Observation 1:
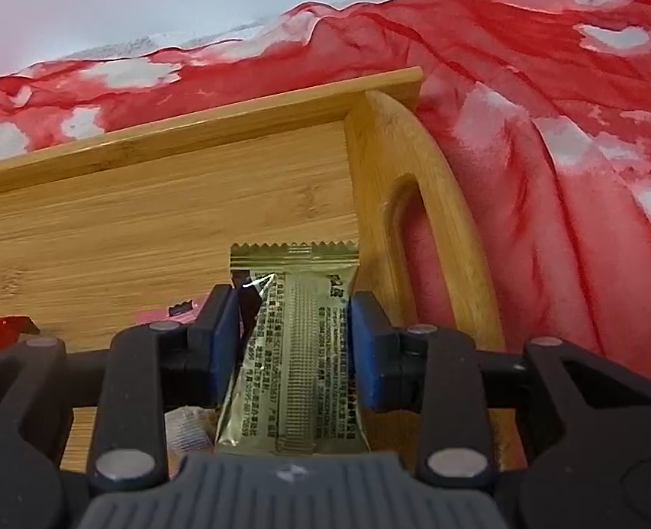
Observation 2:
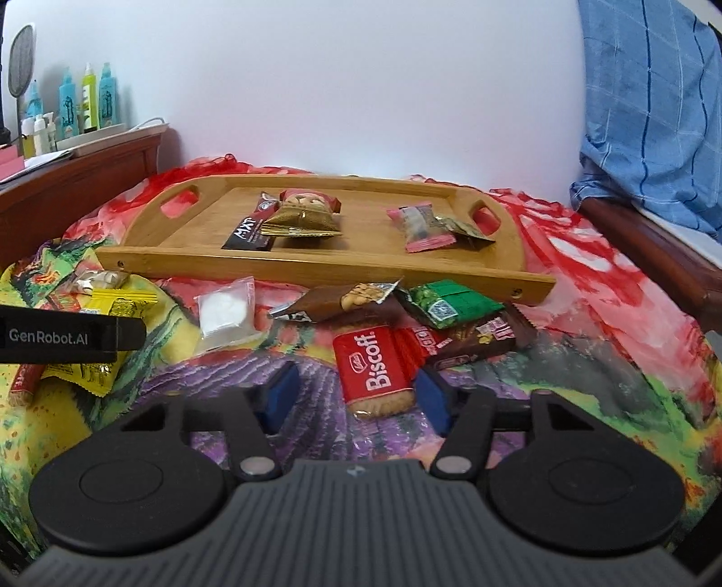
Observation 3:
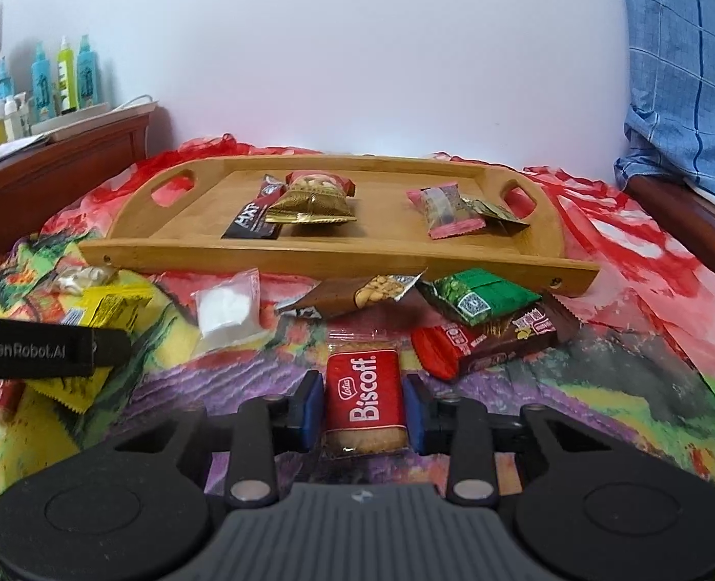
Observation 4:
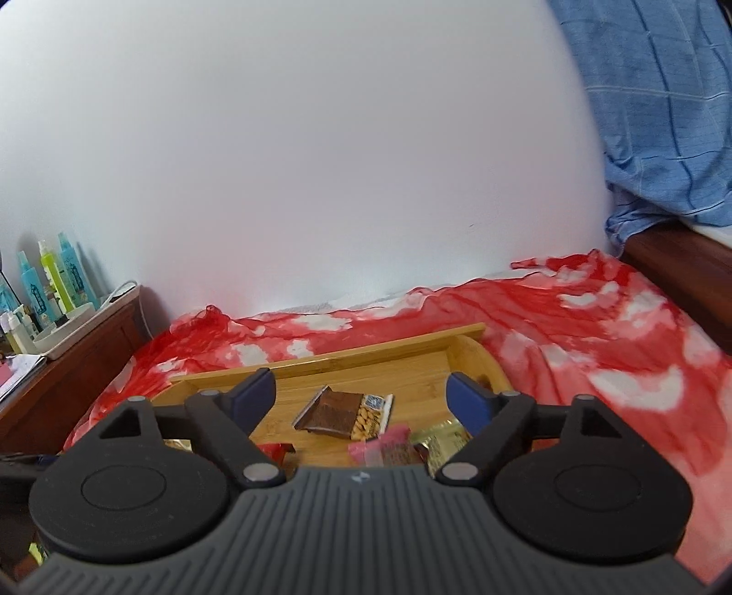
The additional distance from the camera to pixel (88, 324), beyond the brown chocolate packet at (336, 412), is 22.0 centimetres.
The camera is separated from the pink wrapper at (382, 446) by 21.1 centimetres.
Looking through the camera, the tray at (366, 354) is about 34.2 centimetres away.
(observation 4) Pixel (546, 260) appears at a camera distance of 49.8 centimetres.
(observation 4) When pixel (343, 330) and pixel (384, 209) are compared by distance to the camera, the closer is pixel (343, 330).
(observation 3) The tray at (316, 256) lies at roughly 23.0 centimetres from the camera.
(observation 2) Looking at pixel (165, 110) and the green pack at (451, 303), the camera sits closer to the green pack at (451, 303).
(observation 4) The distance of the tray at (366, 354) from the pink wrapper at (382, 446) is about 13.7 centimetres.
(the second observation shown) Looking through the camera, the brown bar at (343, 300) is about 18.2 centimetres away.
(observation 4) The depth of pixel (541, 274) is 46.2 centimetres.
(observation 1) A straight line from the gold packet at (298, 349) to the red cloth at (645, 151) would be 19.7 centimetres long.
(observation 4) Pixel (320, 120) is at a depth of 50.0 centimetres.
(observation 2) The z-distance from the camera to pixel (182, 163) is 72.3 centimetres.
